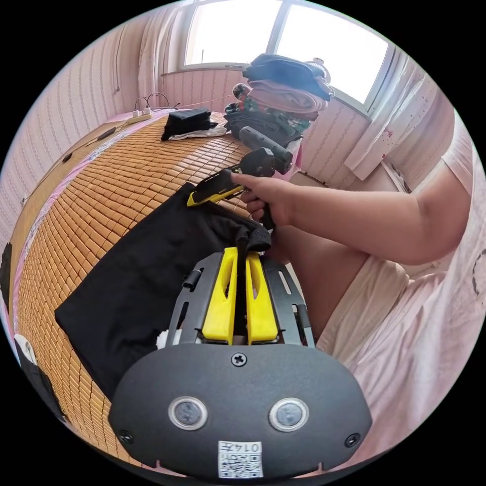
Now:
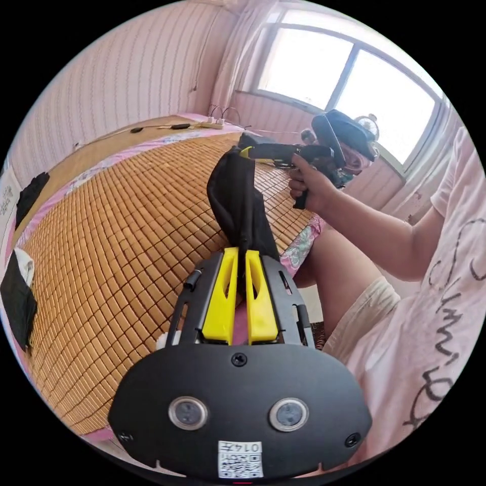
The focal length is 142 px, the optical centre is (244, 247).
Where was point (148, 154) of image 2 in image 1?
[75, 181]
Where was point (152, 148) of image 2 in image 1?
[78, 172]
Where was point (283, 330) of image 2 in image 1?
on the gripper
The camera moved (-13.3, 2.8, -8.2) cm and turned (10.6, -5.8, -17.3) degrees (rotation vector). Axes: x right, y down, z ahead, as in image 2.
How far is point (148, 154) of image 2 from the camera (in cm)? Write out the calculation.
Same point in image 1: (75, 181)
Lens distortion: too large to triangulate
Depth ≈ 53.6 cm
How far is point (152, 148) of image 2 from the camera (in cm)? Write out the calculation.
Same point in image 1: (78, 172)
Lens distortion: too large to triangulate
Depth ≈ 57.3 cm
